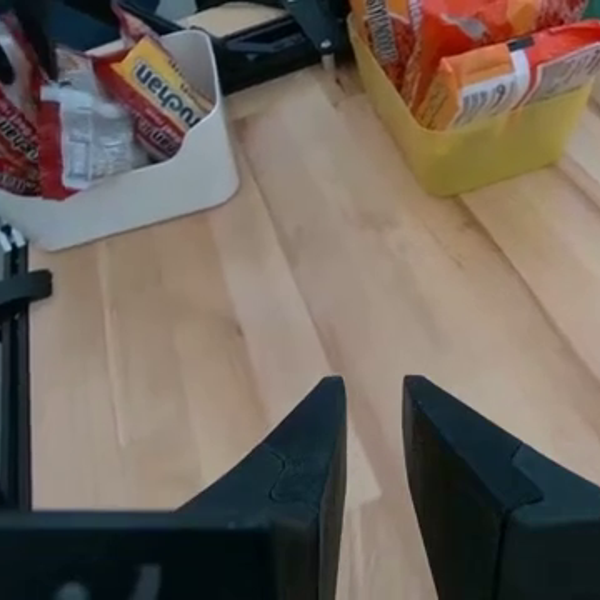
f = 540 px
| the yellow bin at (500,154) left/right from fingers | right by 10.9 centimeters |
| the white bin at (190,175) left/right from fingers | left by 11.5 centimeters |
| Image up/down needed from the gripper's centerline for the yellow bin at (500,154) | up |
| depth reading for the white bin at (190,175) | 40.8 centimeters |
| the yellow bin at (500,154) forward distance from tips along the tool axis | 29.4 centimeters |
